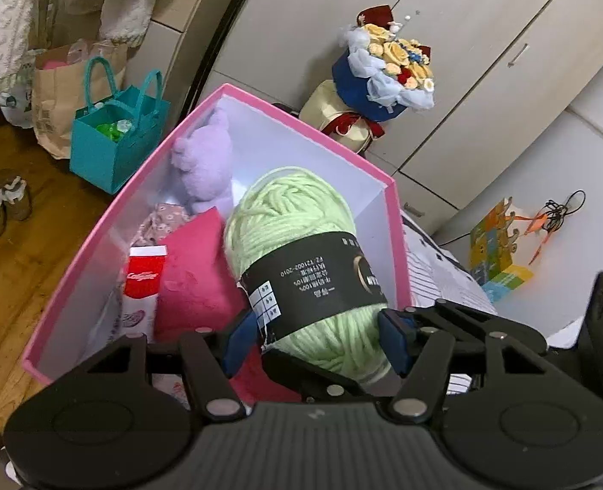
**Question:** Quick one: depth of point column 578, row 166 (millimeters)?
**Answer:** 711 millimeters.

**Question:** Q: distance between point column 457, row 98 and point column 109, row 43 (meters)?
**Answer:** 1.113 meters.

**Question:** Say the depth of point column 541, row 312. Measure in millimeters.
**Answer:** 678 millimeters.

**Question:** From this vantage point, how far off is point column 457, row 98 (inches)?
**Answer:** 33.1 inches.

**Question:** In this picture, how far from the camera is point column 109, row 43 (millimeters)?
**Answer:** 706 millimeters.

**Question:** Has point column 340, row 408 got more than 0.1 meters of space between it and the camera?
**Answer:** No.

